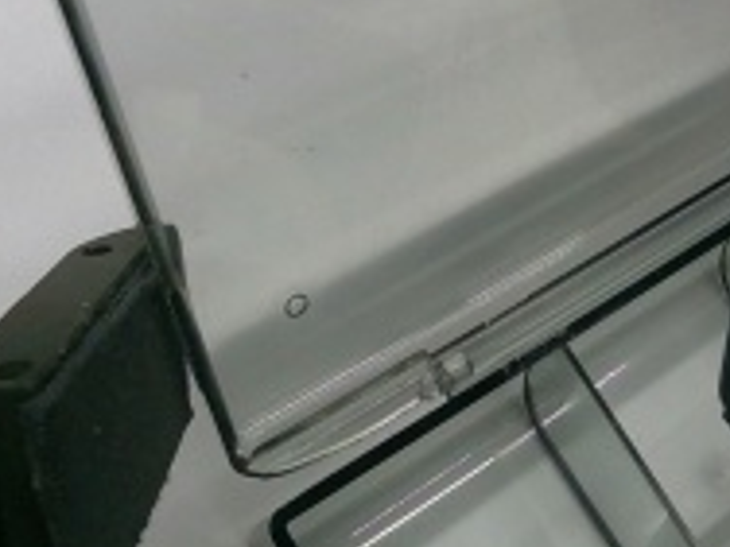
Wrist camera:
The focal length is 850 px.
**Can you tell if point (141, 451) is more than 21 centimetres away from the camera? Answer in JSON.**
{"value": false}

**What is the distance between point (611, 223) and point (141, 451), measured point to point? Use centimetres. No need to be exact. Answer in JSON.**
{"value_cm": 8}

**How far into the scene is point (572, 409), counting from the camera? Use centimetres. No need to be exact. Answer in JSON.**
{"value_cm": 15}

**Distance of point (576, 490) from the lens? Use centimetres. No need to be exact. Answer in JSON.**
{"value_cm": 16}

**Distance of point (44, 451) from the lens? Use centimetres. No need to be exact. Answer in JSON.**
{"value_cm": 7}

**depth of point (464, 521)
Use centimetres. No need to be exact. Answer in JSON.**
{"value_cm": 15}

